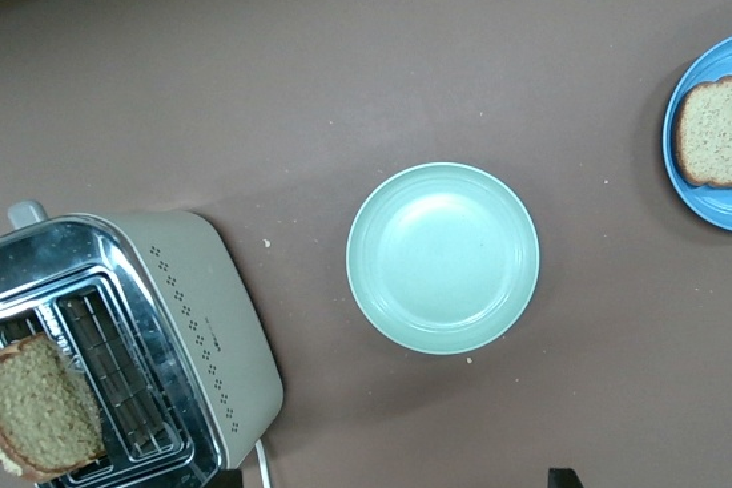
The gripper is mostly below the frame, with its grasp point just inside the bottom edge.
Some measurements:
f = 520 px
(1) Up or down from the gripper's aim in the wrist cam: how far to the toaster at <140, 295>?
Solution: 3.5 cm up.
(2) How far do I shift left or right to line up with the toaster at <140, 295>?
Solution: 20.5 cm left, roughly.
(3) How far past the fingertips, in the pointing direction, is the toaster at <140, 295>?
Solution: 22.0 cm along the approach axis.
